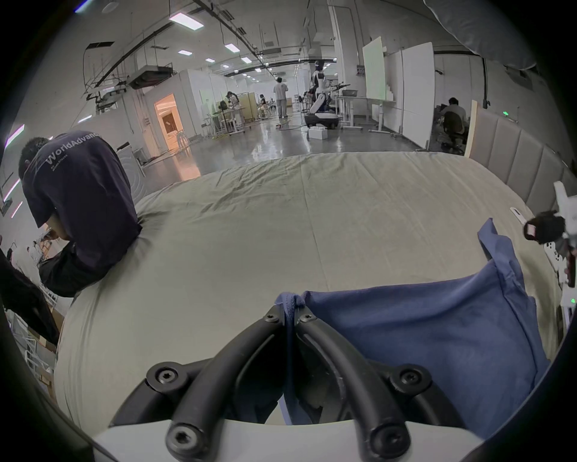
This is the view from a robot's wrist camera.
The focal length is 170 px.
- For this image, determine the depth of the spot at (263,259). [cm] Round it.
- 29cm
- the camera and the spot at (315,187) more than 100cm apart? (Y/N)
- N
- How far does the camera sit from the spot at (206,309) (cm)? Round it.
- 23cm
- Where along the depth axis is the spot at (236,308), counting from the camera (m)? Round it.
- 0.23m
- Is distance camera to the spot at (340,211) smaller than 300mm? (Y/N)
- N
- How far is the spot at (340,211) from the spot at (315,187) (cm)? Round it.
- 12cm
